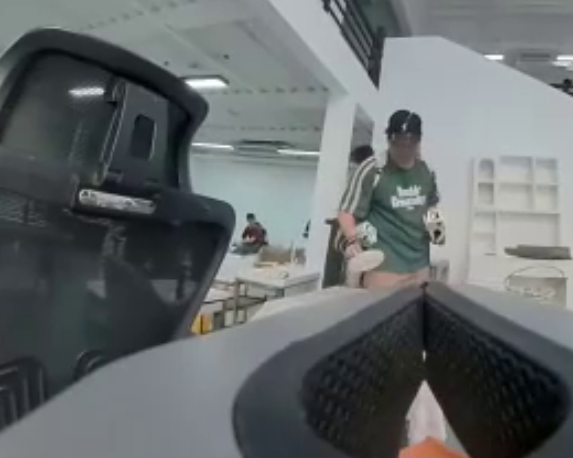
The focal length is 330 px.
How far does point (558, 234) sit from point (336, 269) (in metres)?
2.37

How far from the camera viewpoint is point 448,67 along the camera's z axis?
3446 mm

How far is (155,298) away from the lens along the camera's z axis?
56.2cm

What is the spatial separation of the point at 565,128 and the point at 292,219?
438.3 centimetres

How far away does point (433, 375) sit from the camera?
105mm

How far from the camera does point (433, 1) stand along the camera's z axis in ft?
14.87

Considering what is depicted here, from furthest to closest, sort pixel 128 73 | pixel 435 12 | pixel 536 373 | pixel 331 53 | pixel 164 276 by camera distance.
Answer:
pixel 435 12
pixel 331 53
pixel 164 276
pixel 128 73
pixel 536 373

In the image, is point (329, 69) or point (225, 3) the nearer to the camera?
point (225, 3)

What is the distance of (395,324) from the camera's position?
0.312 feet

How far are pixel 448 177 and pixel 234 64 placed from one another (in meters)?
2.75

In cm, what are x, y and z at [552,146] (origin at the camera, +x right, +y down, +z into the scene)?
(286.1, -78.7, 277.9)

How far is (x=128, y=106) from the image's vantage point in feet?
1.23

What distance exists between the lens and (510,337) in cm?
6.6

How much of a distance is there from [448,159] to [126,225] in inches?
141.16

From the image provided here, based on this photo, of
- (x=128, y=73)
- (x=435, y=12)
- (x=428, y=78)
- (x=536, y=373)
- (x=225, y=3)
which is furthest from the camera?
(x=435, y=12)

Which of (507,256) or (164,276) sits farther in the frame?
(507,256)

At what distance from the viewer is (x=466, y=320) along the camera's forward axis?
8.1cm

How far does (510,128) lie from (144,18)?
4024 mm

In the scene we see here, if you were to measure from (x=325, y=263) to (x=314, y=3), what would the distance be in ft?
7.21

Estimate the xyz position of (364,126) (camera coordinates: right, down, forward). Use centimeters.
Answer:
(93.6, -127.6, 400.6)

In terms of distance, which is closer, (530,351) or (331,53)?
(530,351)

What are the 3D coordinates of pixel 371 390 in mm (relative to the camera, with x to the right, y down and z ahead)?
(20, 45, 89)

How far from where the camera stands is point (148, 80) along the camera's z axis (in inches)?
15.96
